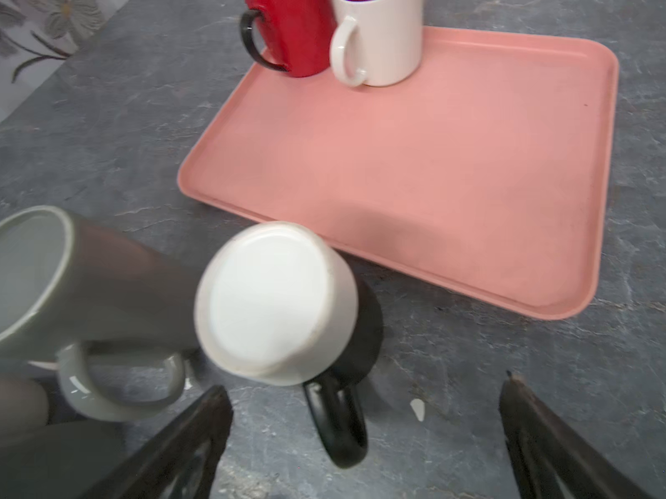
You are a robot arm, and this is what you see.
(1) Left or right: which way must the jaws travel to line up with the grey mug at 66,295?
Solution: left
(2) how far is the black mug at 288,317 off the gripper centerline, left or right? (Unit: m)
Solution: 0.032 left
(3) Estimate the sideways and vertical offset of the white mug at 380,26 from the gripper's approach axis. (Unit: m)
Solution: 0.017 right, 0.133 up
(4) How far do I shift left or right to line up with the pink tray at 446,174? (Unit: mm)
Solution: 76 right
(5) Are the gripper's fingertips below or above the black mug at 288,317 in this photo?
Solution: below
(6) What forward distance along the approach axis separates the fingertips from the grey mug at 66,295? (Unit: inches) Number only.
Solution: 2.1
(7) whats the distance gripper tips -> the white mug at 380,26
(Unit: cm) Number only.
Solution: 27.7
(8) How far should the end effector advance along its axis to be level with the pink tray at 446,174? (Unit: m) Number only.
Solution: 0.188
